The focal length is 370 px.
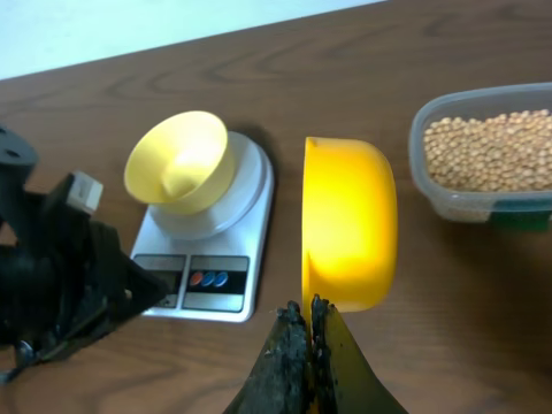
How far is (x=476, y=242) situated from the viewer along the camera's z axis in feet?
1.081

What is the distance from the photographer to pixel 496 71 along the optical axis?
1.378 feet

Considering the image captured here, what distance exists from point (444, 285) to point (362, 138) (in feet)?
0.632

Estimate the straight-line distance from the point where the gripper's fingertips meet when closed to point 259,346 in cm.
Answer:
27.0

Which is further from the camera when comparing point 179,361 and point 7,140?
point 179,361

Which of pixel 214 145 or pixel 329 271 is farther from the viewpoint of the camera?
pixel 214 145

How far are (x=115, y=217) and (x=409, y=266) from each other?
1.207 ft

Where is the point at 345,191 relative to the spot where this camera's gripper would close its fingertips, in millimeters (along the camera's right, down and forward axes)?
(15, -39, 14)

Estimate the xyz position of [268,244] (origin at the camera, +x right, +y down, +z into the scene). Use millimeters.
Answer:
(-7, 40, 400)

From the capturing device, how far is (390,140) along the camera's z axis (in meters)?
0.418

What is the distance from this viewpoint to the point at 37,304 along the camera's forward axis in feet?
0.726

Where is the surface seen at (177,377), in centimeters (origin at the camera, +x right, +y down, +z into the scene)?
(-9.2, 16.1, 35.7)

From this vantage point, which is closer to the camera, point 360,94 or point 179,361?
point 179,361

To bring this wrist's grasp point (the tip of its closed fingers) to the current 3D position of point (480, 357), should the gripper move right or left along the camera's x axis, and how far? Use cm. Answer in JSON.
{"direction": "right", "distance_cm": 15.6}

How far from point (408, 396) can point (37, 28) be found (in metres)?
0.830

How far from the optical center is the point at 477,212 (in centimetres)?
30.7

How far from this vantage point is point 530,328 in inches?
11.09

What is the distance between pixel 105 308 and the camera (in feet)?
0.785

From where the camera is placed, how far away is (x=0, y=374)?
412 millimetres

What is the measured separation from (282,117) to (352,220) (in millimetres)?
405

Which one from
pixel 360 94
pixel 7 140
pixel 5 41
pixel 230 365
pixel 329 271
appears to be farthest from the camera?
pixel 5 41

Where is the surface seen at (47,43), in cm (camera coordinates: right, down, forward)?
(-43.2, -31.1, 72.6)

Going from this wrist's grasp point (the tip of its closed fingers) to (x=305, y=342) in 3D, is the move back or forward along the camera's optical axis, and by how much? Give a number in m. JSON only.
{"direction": "back", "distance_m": 0.022}

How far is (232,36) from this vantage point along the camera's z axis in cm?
63.1

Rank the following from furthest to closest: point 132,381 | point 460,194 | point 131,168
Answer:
point 131,168
point 132,381
point 460,194

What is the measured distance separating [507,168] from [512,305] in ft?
0.372

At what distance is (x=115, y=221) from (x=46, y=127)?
0.996 ft
